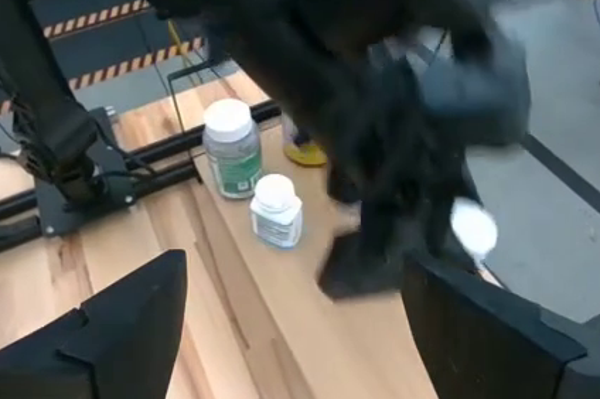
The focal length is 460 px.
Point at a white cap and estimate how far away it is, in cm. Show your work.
Location: (225, 119)
Endpoints: (204, 120), (252, 120)
Apparent span = 252 − 204 = 48 px
Real span ≈ 5.2 cm
Depth = focal length × real span / apparent span = 460 × 5.2 / 48 = 49.8 cm
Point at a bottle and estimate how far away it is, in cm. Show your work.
Location: (276, 205)
Endpoints: (251, 211), (302, 211)
Apparent span = 302 − 251 = 51 px
Real span ≈ 5.3 cm
Depth = focal length × real span / apparent span = 460 × 5.3 / 51 = 47.8 cm
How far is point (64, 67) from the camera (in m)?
2.345
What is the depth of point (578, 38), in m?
2.094
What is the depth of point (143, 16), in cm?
256.3
